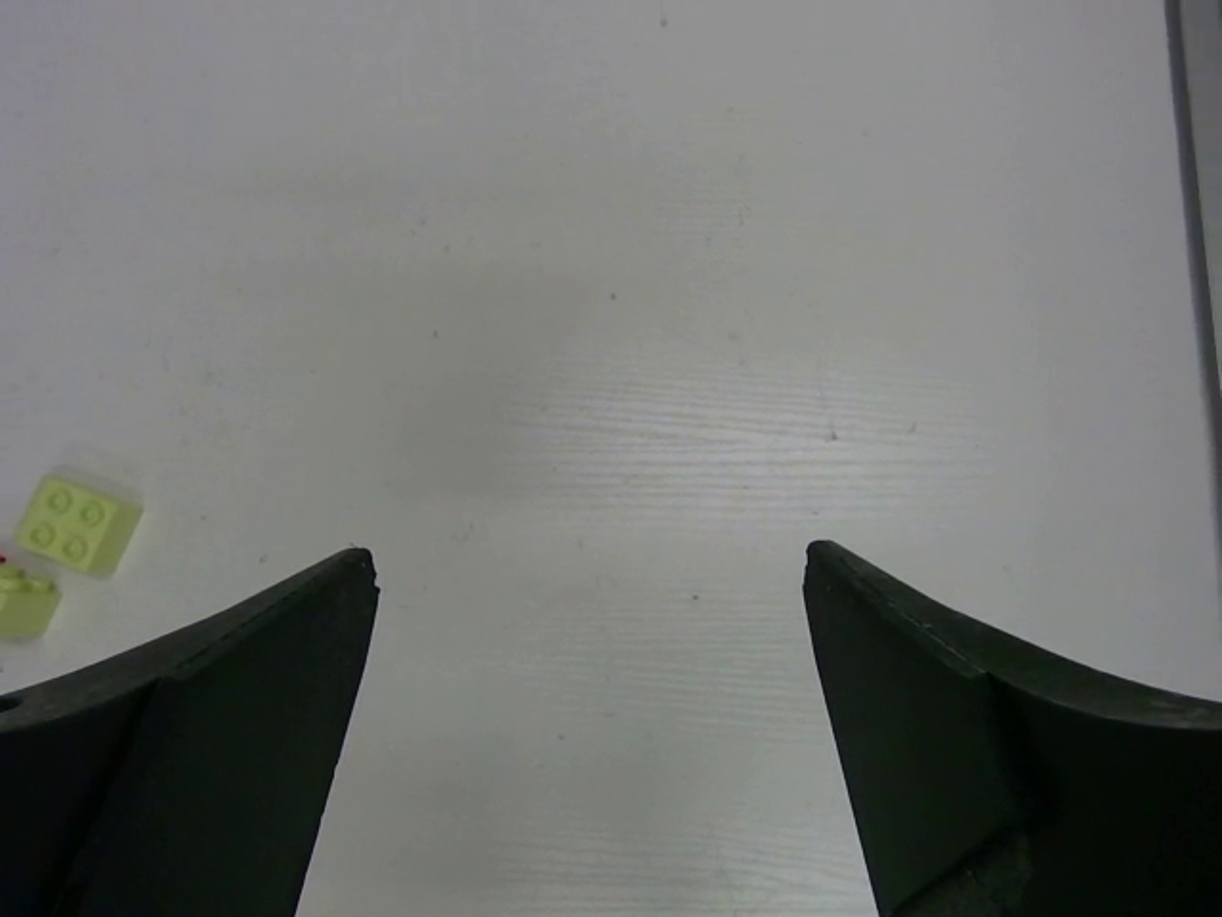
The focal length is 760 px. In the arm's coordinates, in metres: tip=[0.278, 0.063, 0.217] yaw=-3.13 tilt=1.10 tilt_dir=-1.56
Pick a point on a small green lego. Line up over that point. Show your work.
Small green lego: pixel (79, 526)
Where the gripper would land: (608, 604)
Error right in the picture ≈ -0.231 m
Error up in the picture ≈ 0.034 m
Picture right, in the arm's axes = (cos(yaw), sin(yaw)) = (cos(-3.13), sin(-3.13)) = (-1.000, -0.012)
Picture up, in the arm's axes = (-sin(yaw), cos(yaw)) = (0.012, -1.000)
Move = error right × picture right + error up × picture up = -0.231 × (-1.000, -0.012) + 0.034 × (0.012, -1.000) = (0.231, -0.031) m
Target = tip + move = (0.278, 0.063) + (0.231, -0.031) = (0.509, 0.032) m
Distance to move = √(0.231² + (-0.031)²) = 0.233 m
Lined up to begin with (within 0.02 m)? 0.233 ≥ 0.02, so no
